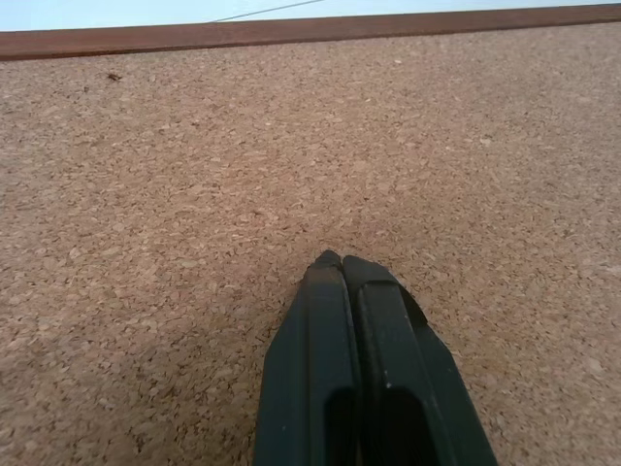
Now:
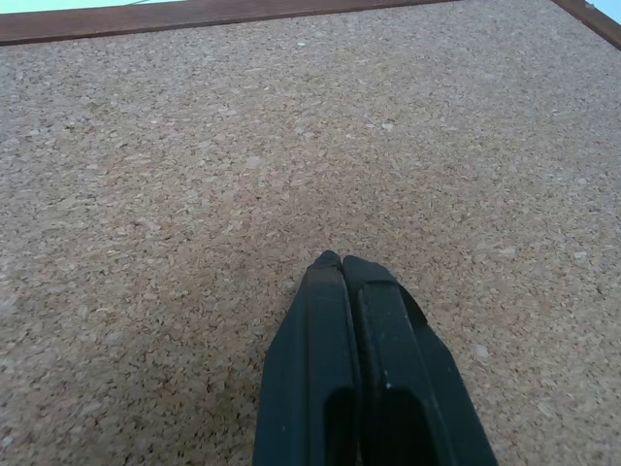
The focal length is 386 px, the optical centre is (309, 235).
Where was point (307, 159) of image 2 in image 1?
[410, 167]
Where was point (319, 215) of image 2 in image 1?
[424, 218]
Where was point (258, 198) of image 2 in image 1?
[366, 199]
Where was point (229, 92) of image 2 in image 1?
[334, 101]
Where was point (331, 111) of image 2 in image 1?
[430, 124]
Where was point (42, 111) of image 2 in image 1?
[170, 108]
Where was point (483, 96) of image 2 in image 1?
[580, 118]
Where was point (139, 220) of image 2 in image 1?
[258, 210]
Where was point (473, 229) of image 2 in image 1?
[577, 245]
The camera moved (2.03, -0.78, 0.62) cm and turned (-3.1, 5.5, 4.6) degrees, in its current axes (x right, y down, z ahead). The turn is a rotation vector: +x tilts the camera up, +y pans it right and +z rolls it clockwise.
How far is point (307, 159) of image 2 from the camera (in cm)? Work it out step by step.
Match in image 1: (410, 167)
Lens distortion: small
Without the rotation = (410, 167) rotated by (3.1, -5.5, -4.6) degrees = (366, 140)
Parallax in x = 366 − 307 = 59 px
Pixels from centre = 366 − 309 = 57 px
Depth = (focal length × move right − pixels from centre × move ahead) ÷ parallax = (386 × 2.03 − 57 × 0.62) ÷ 59 = (783.58 − 35.34) ÷ 59 = 748.24 ÷ 59 = 12.7 cm
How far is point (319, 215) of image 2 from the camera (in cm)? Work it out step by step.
Match in image 1: (424, 218)
Lens distortion: small
Without the rotation = (424, 218) rotated by (3.1, -5.5, -4.6) degrees = (383, 190)
Parallax in x = 383 − 319 = 64 px
Pixels from centre = 383 − 309 = 74 px
Depth = (focal length × move right − pixels from centre × move ahead) ÷ parallax = (386 × 2.03 − 74 × 0.62) ÷ 64 = (783.58 − 45.88) ÷ 64 = 737.7 ÷ 64 = 11.5 cm
